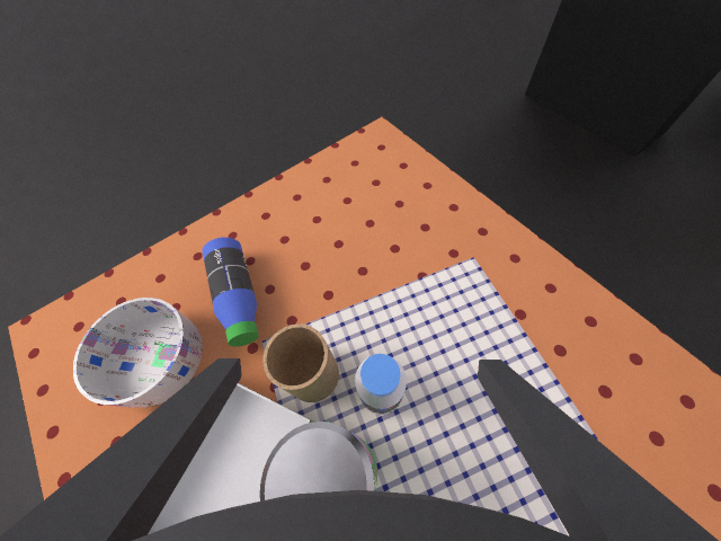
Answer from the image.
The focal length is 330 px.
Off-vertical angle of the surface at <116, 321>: 2°
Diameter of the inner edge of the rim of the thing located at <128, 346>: 9.8 cm
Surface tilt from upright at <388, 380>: 90°
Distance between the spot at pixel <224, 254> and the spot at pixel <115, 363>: 15.9 cm
